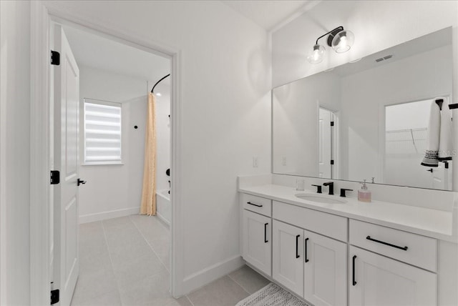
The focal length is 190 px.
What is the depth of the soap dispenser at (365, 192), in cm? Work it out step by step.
Opposite edges: (364, 180), (364, 201)
True size ≈ 17.2 cm
Apparent size = 201 − 180 = 21 px
Depth = focal length × true size / apparent size = 190 × 17.2 / 21 = 155.6 cm
